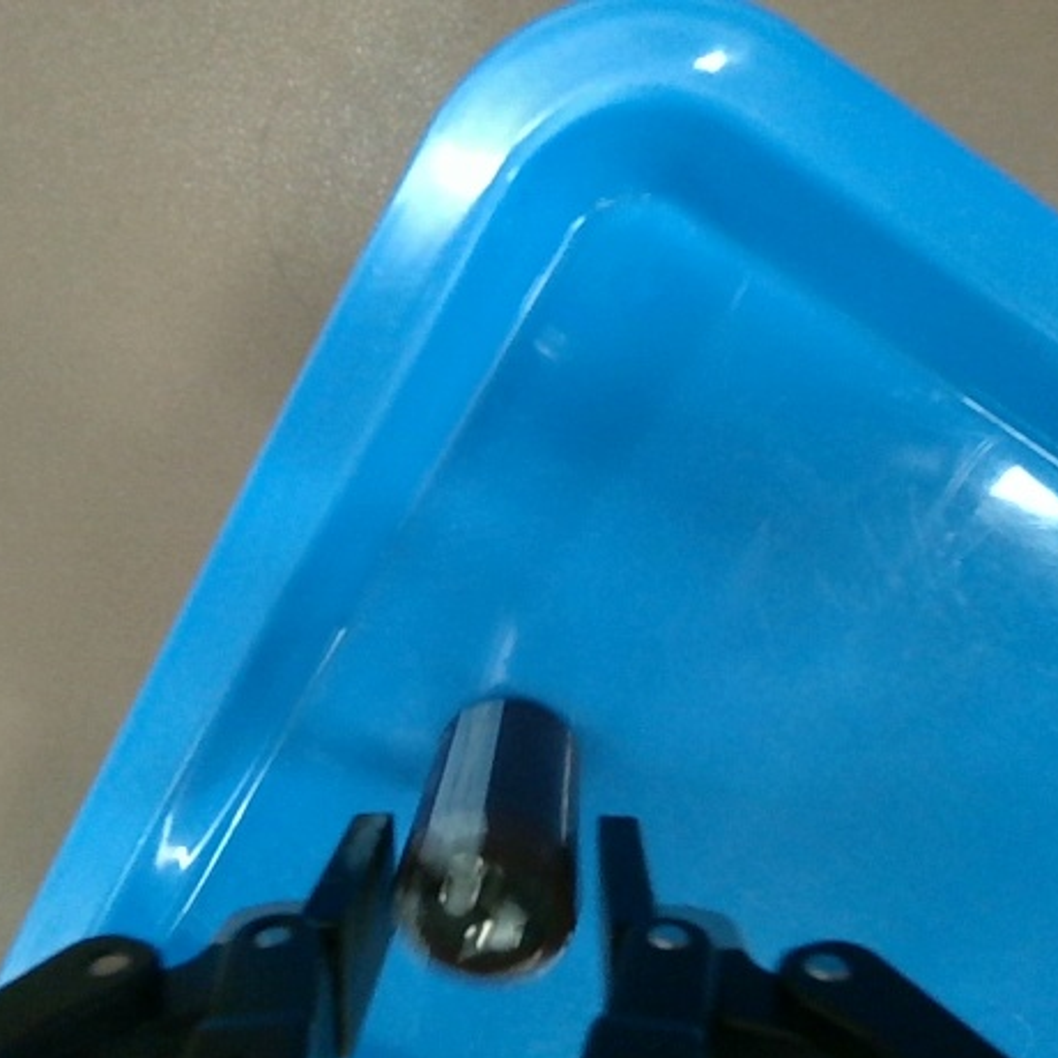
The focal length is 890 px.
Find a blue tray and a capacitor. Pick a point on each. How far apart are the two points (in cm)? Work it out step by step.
Blue tray: pixel (840, 578), depth ~ 17.2 cm
Capacitor: pixel (491, 831), depth ~ 14.4 cm
Gap in the image plane ~ 7.7 cm
Depth gap = 17.2 - 14.4 = 2.8 cm
Total distance = sqrt(gap in the image plane**2 + depth gap**2) = sqrt(7.7**2 + 2.8**2) = 8.2 cm
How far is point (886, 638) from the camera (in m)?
0.17
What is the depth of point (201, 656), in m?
0.16
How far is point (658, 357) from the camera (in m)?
0.16
